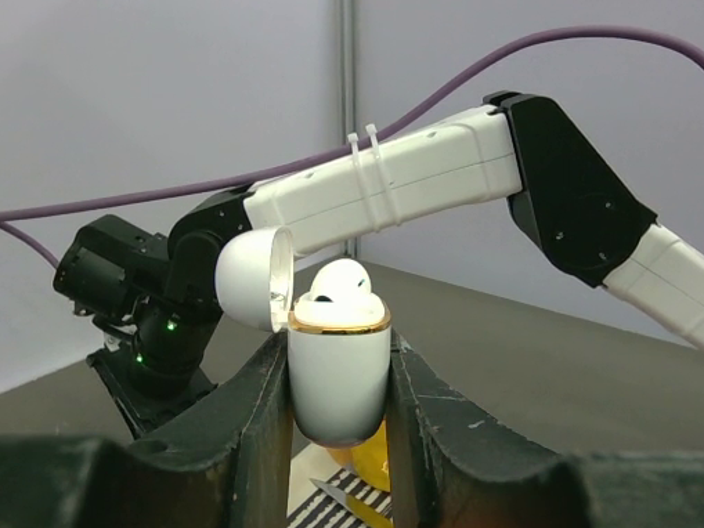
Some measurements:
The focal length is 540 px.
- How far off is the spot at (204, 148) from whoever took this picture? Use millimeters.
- 834 mm
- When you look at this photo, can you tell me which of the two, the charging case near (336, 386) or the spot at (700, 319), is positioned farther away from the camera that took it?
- the spot at (700, 319)
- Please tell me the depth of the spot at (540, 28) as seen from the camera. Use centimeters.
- 78.5 cm
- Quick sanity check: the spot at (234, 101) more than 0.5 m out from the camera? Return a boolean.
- true
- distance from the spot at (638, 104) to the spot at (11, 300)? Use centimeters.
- 85.6 cm
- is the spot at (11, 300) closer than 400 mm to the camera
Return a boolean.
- false
